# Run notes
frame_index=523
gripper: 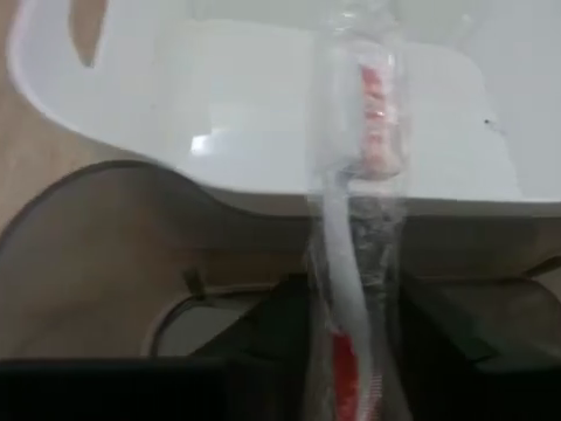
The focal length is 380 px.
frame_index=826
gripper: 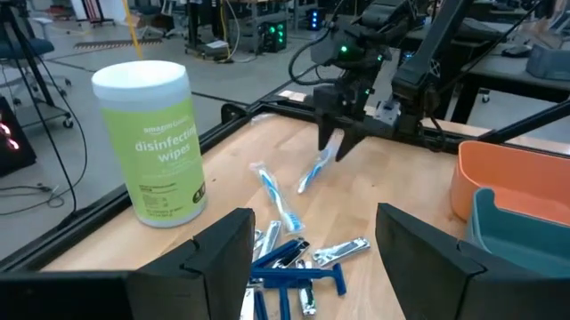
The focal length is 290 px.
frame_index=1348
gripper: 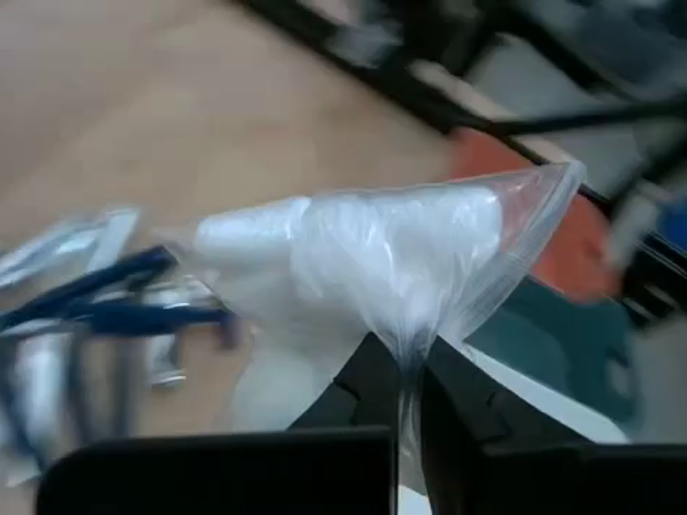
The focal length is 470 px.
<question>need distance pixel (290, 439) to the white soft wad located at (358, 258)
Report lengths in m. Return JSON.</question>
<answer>{"value_m": 0.071}</answer>
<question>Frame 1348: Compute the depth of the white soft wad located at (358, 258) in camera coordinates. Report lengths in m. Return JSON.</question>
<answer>{"value_m": 0.105}</answer>
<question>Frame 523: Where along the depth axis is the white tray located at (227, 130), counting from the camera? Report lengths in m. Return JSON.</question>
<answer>{"value_m": 0.178}</answer>
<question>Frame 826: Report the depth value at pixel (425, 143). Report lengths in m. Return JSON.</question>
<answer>{"value_m": 0.626}</answer>
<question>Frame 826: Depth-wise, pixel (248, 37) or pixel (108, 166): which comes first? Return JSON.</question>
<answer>{"value": "pixel (108, 166)"}</answer>
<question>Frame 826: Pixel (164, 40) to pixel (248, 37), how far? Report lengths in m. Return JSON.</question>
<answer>{"value_m": 1.754}</answer>
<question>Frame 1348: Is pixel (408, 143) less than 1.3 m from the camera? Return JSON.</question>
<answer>{"value": true}</answer>
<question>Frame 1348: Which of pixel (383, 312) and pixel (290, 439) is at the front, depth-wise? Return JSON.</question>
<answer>{"value": "pixel (290, 439)"}</answer>
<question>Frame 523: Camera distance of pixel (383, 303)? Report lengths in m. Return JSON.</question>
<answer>{"value_m": 0.088}</answer>
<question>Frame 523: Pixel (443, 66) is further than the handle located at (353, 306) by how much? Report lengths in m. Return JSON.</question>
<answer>{"value_m": 0.122}</answer>
